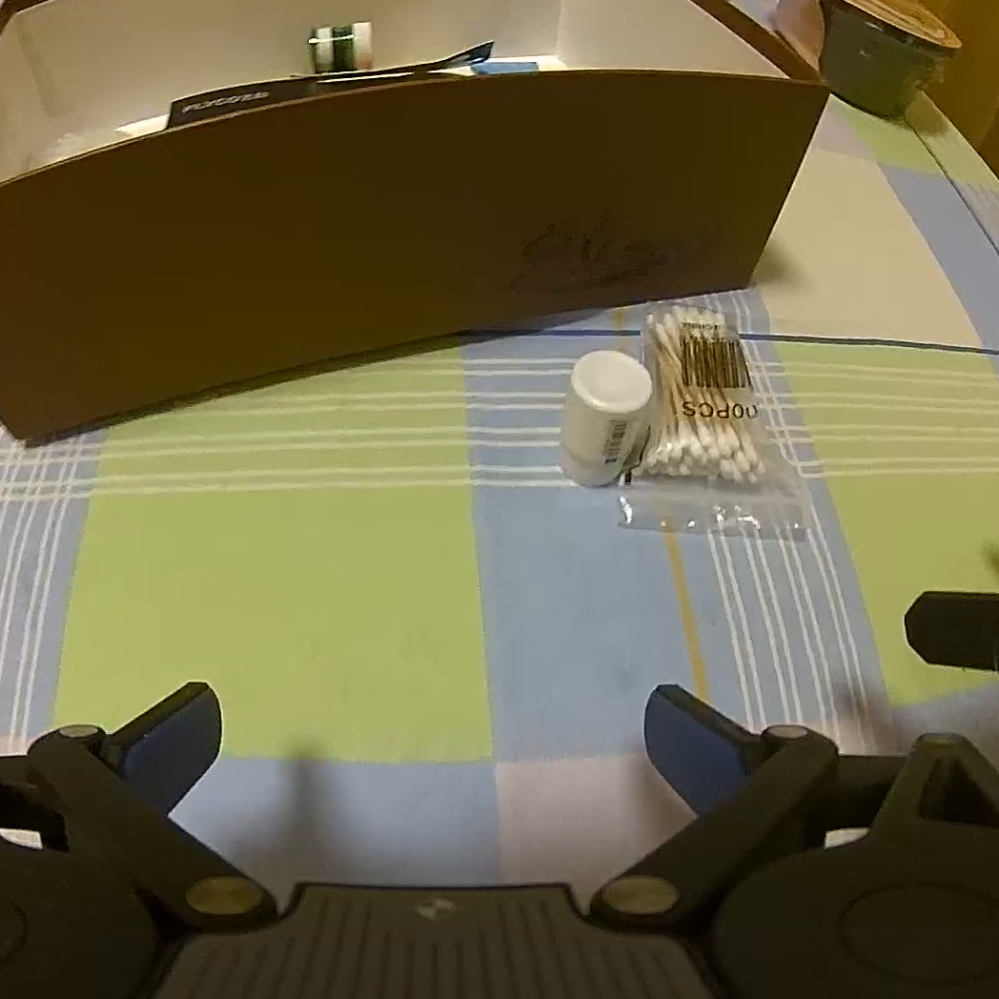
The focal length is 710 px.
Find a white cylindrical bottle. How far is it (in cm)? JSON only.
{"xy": [607, 419], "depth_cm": 22.0}
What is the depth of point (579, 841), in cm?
19.4
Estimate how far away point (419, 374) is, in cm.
28.0
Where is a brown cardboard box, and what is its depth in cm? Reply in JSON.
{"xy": [353, 229], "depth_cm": 22.0}
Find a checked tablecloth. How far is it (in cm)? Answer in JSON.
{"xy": [276, 581], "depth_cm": 23.6}
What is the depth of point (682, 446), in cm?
23.9
